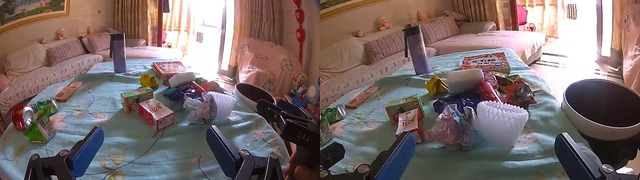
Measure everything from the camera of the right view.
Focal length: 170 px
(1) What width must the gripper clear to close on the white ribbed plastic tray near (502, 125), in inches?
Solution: 2.9
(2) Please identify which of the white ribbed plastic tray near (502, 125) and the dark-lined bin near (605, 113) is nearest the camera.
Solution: white ribbed plastic tray
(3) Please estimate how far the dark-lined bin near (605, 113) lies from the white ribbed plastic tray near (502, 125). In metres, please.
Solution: 0.315
